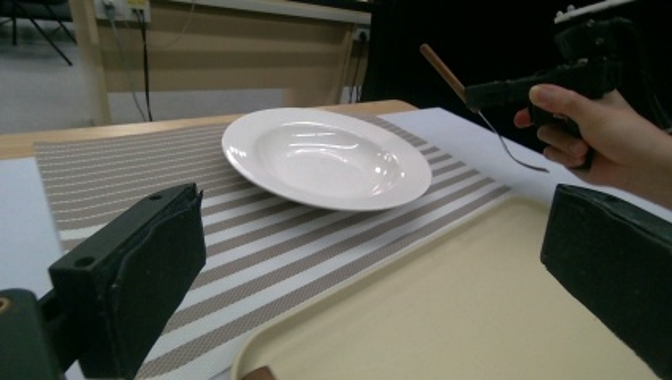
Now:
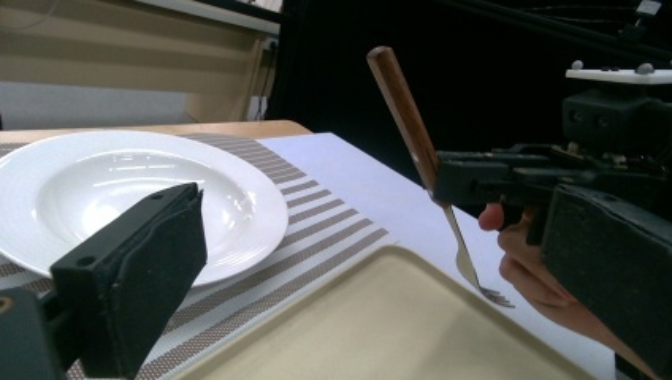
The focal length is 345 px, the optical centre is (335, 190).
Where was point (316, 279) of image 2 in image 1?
[457, 219]
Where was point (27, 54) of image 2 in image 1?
[170, 67]
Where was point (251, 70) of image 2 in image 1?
[342, 61]
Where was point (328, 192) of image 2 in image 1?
[450, 156]
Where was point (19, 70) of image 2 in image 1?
[165, 80]
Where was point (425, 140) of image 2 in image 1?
moved
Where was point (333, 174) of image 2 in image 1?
[451, 141]
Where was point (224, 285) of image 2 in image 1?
[388, 218]
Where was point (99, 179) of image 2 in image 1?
[283, 144]
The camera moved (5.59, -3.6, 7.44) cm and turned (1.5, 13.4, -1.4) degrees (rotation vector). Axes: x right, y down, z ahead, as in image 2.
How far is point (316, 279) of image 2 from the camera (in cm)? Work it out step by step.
Match in image 1: (457, 219)
Lens distortion: small
Corrected for the turn = (457, 219) rotated by (-1.5, -13.4, 1.4) degrees = (371, 228)
Parallax in x = 371 - 316 = 55 px
Pixels from centre = 371 - 335 = 36 px
Depth = (focal length * move right - pixels from centre * move ahead) / parallax = (345 * 5.59 - 36 * 7.44) / 55 = (1928.55 - 267.84) / 55 = 1660.71 / 55 = 30.2 cm
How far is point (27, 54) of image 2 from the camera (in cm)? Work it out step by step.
Match in image 1: (170, 67)
Lens distortion: small
Corrected for the turn = (170, 67) rotated by (-1.5, -13.4, 1.4) degrees = (62, 53)
Parallax in x = 62 - 27 = 35 px
Pixels from centre = 62 - 335 = -273 px
Depth = (focal length * move right - pixels from centre * move ahead) / parallax = (345 * 5.59 - (-273) * 7.44) / 35 = (1928.55 - (-2031.12)) / 35 = 3959.67 / 35 = 113.1 cm
